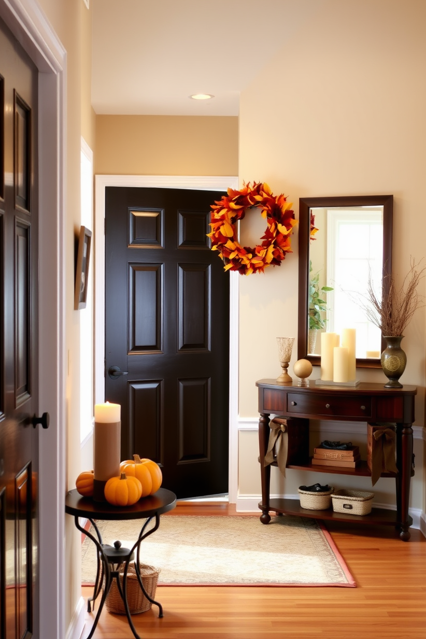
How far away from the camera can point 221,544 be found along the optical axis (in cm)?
405

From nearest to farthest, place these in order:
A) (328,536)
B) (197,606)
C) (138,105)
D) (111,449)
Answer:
(111,449), (197,606), (328,536), (138,105)

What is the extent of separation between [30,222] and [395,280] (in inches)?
106

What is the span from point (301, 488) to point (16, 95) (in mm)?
3108

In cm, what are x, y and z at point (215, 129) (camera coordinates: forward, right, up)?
(529, 2, 137)

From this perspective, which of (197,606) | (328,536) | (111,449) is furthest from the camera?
(328,536)

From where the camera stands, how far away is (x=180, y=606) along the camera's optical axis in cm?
323

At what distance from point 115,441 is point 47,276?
68 cm

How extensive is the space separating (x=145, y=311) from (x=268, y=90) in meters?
1.69

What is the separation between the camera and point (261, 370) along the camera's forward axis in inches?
186

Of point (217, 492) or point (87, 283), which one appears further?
point (217, 492)

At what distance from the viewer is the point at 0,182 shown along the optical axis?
195 centimetres

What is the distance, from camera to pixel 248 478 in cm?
476

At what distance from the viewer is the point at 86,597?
3311 mm

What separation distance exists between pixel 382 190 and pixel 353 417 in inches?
55.6

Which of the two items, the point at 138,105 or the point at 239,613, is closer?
the point at 239,613

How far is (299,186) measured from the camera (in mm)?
4613

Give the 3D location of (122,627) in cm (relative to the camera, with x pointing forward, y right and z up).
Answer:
(302, -37, -128)

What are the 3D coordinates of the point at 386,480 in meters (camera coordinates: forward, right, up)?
(4.56, 1.09, -1.01)

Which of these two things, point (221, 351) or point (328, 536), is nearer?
point (328, 536)

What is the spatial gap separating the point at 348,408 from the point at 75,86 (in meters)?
2.36

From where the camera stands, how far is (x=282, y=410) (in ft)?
14.3

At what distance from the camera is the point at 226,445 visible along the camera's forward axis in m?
5.36
